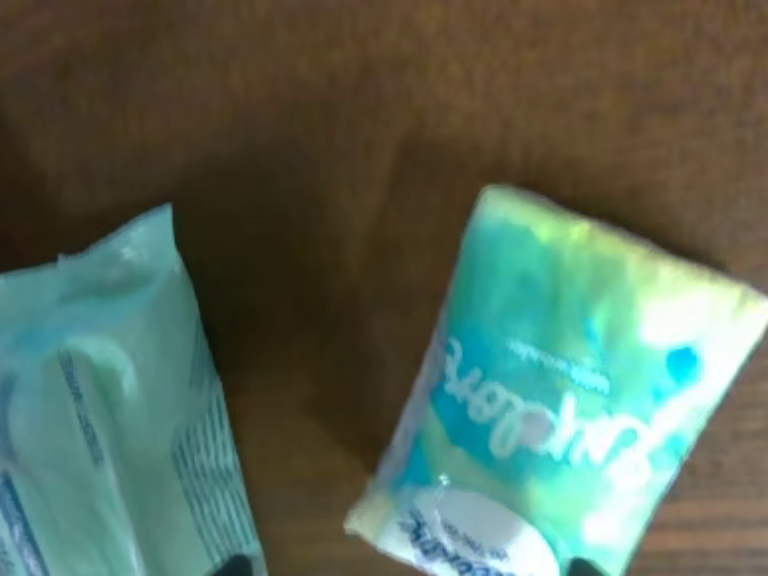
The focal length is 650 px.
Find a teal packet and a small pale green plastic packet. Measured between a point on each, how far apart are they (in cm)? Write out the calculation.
Teal packet: at (598, 336), depth ≈ 10.5 cm
Small pale green plastic packet: at (68, 416), depth ≈ 12.0 cm
Offset across the image ≈ 9.5 cm
Depth offset = 12.0 - 10.5 = 1.5 cm
Distance = sqrt(offset across the image^2 + depth offset^2) = sqrt(9.5^2 + 1.5^2) = 9.6 cm
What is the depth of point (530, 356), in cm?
10.8
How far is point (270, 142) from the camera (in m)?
0.15
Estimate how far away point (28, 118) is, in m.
0.17
